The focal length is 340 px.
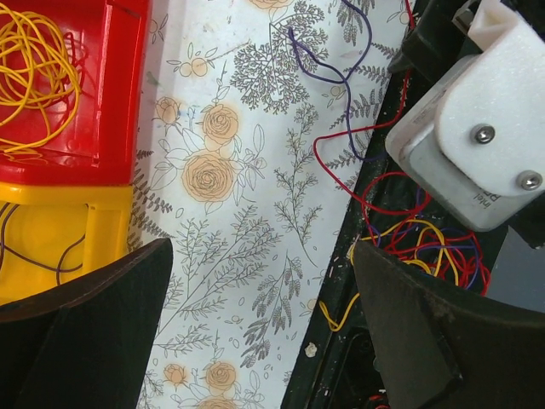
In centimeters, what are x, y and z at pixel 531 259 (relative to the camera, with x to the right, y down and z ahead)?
(23.8, 4.6, 29.5)

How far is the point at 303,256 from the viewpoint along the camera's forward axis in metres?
0.276

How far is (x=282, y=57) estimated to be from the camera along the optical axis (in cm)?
24.4

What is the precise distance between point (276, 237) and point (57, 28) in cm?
20.9

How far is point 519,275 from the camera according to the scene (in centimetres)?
29.7

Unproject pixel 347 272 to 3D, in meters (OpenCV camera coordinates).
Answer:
(0.071, 0.056, 0.292)

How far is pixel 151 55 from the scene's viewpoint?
0.236 m

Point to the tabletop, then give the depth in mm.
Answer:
(222, 169), 256 mm

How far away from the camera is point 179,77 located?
24.1 centimetres

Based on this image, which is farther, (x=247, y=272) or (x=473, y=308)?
(x=247, y=272)

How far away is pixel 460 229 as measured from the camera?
0.283 meters

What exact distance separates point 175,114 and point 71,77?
69 mm

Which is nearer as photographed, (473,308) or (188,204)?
(473,308)

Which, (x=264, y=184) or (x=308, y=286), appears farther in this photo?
(x=308, y=286)

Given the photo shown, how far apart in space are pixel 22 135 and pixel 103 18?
10.9cm

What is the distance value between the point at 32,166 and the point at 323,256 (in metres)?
0.209

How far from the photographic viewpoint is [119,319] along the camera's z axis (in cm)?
9.8

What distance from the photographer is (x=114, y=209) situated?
219 mm
